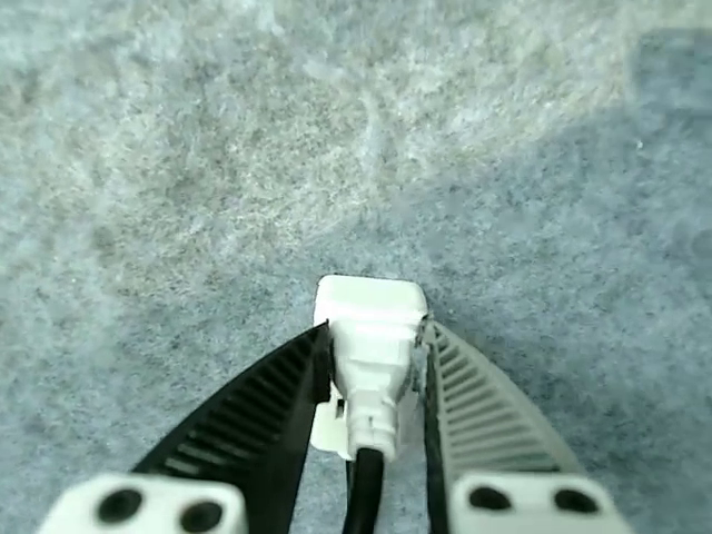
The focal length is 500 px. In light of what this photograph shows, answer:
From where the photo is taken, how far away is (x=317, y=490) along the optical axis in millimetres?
177

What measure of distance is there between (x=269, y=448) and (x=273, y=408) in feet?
0.034

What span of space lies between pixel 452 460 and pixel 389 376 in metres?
0.036

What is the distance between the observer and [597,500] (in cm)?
7.4

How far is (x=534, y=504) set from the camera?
0.072 metres

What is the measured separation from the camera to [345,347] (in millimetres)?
124

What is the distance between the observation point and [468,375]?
0.339 feet

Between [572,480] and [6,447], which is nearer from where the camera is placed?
[572,480]

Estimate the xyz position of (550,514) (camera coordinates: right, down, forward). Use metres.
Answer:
(0.027, 0.035, 0.071)

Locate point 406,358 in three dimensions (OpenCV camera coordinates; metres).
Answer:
(0.012, 0.022, 0.122)

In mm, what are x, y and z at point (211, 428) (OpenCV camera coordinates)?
(-26, 29, 91)

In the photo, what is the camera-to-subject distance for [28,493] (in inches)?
7.60

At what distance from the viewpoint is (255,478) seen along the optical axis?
8.2 centimetres

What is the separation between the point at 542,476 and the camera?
0.078 meters

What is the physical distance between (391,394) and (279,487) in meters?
0.035

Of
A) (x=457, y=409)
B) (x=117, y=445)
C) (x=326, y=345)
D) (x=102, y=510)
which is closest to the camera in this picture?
(x=102, y=510)

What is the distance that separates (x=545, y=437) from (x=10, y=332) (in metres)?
0.152

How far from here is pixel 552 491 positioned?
7.5 cm

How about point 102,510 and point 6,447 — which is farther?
point 6,447

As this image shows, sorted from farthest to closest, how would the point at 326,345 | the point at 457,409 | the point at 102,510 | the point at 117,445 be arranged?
the point at 117,445, the point at 326,345, the point at 457,409, the point at 102,510

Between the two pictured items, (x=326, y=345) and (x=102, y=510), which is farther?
(x=326, y=345)
